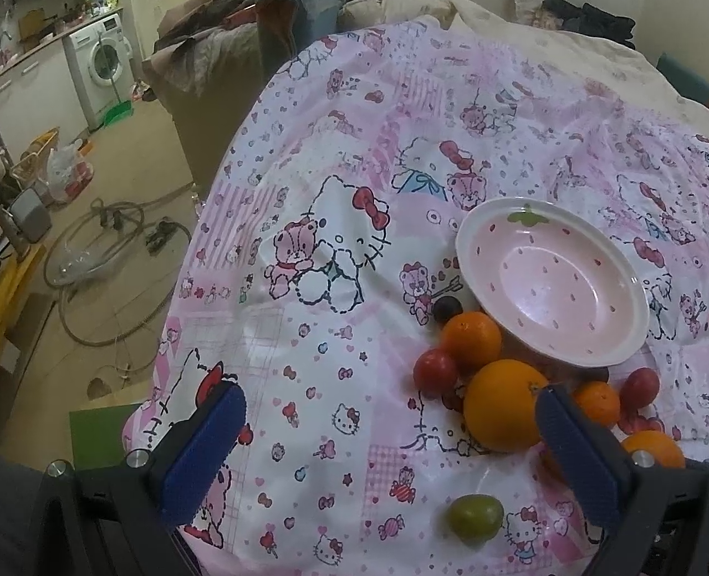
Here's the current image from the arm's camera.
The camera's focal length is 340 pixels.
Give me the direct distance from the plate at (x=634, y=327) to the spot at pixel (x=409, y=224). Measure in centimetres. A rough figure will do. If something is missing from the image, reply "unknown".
I'd say 23 cm.
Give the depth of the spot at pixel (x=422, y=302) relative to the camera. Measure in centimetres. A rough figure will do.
It's 26 cm away.
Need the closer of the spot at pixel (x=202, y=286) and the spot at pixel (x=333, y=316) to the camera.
It's the spot at pixel (x=333, y=316).
